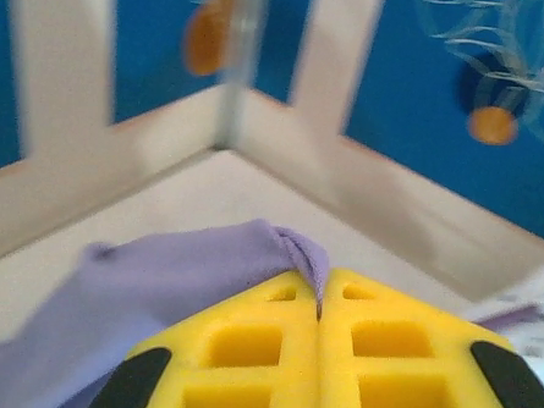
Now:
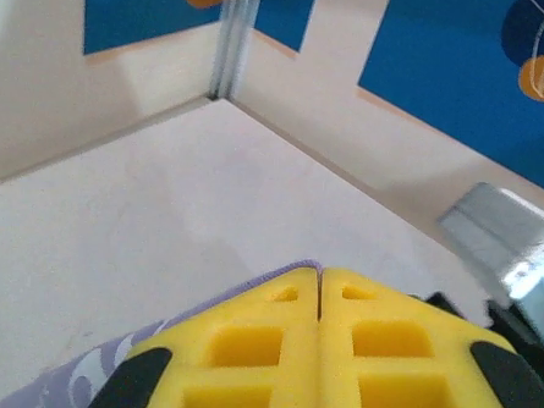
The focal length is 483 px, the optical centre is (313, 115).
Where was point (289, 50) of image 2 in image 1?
[283, 107]
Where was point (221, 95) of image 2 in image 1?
[226, 147]
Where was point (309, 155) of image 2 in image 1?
[303, 196]
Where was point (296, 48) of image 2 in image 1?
[289, 104]
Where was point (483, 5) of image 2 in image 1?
[436, 67]
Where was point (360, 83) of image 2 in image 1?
[343, 133]
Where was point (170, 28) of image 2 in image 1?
[179, 96]
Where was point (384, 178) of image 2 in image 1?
[368, 214]
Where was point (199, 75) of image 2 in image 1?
[205, 130]
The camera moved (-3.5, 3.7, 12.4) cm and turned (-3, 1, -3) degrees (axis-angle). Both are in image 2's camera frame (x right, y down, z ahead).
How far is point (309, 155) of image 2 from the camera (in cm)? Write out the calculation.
Same point in image 1: (303, 196)
Lens distortion: small
Without the rotation = (303, 196) rotated by (3, -1, 3) degrees = (291, 169)
Parallax in x = 291 - 309 = -18 px
Pixels from centre = 291 - 313 = -22 px
Depth = (focal length · move right - pixels from centre · move ahead) / parallax = (483 · (-3.5) - (-22) · 12.4) / (-18) = (-1690.5 - (-272.8)) / (-18) = -1417.7 / (-18) = 78.8 cm
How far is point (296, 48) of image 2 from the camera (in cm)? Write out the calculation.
Same point in image 1: (289, 104)
Lens distortion: small
Without the rotation = (289, 104) rotated by (3, -1, 3) degrees = (282, 77)
Parallax in y = 77 - 48 = 29 px
Pixels from centre = 77 - 115 = -38 px
Depth = (focal length · move down - pixels from centre · move ahead) / parallax = (483 · 3.7 - (-38) · 12.4) / 29 = (1787.1 - (-471.2)) / 29 = 2258.3 / 29 = 77.9 cm
